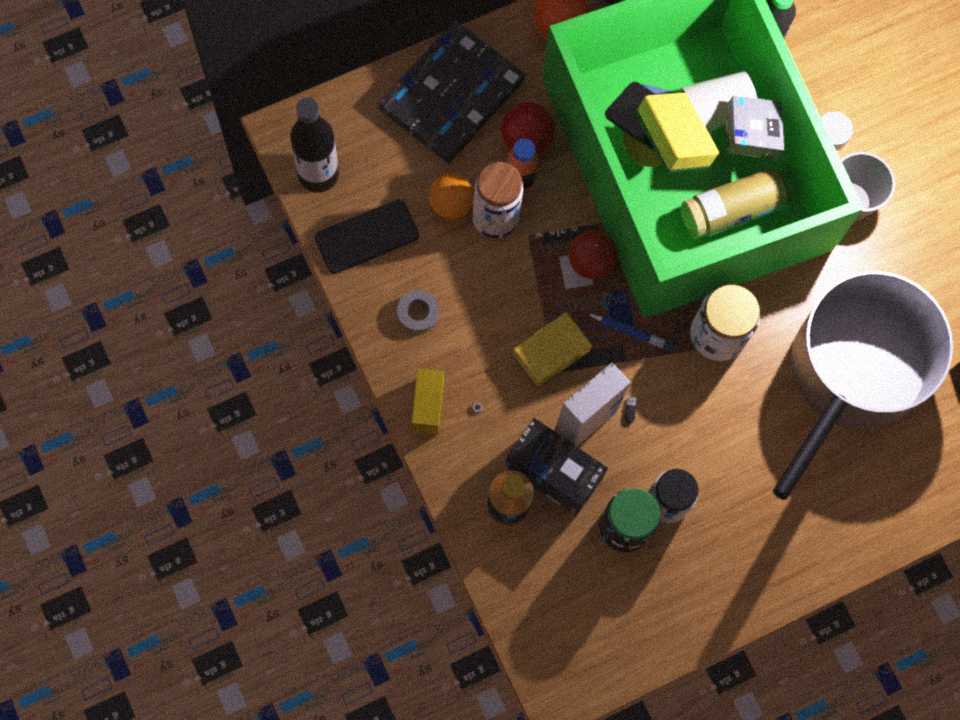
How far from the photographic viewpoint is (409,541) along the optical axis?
2.94 meters

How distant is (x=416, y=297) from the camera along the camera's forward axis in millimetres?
2323

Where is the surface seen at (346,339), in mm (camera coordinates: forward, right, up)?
(2325, -190, 29)

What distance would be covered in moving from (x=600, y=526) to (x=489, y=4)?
3.304 ft

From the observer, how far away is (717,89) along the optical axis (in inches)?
91.54

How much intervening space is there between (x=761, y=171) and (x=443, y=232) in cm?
46.9

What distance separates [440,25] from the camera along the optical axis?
9.098 feet

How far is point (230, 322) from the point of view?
304.4 cm

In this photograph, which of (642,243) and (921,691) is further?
(921,691)

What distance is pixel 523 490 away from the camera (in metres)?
2.13

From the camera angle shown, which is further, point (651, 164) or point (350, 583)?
point (350, 583)

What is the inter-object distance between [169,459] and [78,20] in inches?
35.54

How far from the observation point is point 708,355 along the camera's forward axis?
7.595ft

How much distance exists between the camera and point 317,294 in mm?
3064

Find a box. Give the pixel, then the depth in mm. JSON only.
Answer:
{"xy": [754, 127], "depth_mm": 2286}

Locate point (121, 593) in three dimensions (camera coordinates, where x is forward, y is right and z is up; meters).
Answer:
(2.903, -0.637, -0.415)

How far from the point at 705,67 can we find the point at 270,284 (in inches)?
39.39

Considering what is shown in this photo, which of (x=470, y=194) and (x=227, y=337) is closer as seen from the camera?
(x=470, y=194)
